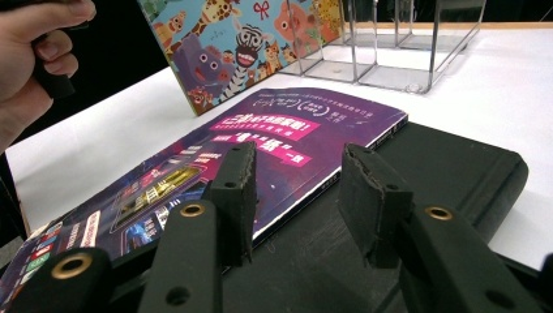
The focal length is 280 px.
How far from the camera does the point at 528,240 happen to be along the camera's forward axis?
0.150 metres

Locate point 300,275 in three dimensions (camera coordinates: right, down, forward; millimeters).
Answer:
(11, 54, 127)

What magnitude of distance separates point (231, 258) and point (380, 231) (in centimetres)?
4.1

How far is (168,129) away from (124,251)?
0.209 metres

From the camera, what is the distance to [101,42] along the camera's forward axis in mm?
890

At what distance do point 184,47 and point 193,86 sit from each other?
45mm

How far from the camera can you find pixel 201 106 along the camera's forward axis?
1.165 feet

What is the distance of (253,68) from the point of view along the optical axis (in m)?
0.378

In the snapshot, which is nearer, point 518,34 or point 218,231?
point 218,231

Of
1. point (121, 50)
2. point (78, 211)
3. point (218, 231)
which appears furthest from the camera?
point (121, 50)

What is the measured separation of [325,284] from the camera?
0.396ft

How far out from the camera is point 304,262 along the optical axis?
0.131m

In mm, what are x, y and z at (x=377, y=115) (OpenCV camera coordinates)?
(69, -28, 192)

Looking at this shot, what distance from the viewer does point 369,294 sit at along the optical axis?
11.4cm

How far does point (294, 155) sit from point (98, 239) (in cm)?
13.9

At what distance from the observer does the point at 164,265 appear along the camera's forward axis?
54mm

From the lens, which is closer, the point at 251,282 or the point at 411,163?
the point at 251,282

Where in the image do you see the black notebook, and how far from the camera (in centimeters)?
(455, 170), 15.0 centimeters
